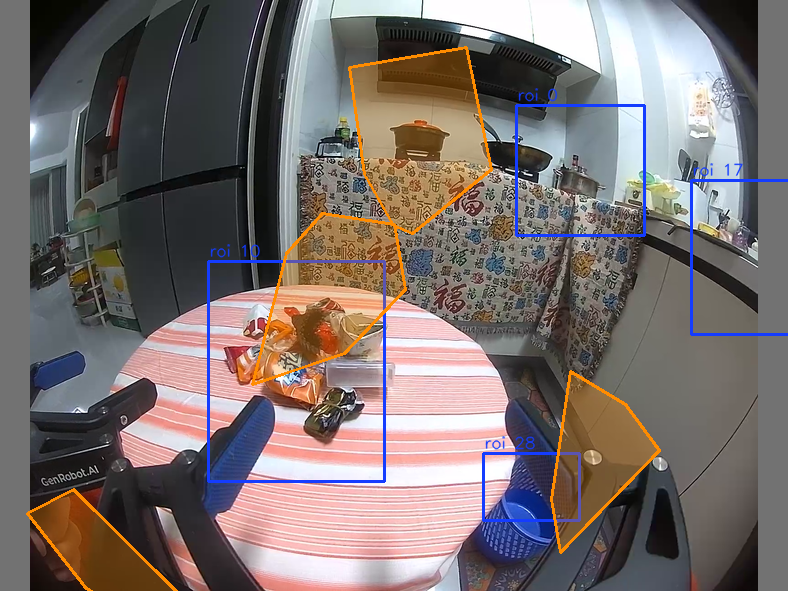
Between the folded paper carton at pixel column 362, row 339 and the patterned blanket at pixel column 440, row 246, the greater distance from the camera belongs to the patterned blanket.
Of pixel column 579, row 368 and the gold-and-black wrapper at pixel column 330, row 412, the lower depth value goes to the gold-and-black wrapper at pixel column 330, row 412.
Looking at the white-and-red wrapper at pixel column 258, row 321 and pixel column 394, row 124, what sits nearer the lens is the white-and-red wrapper at pixel column 258, row 321.
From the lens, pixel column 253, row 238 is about 84.6 centimetres away.
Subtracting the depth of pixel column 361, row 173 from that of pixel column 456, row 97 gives 29.3 centimetres.
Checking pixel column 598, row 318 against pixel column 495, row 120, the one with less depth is pixel column 598, row 318.
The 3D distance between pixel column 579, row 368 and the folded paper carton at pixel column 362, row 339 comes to 81.9 centimetres.
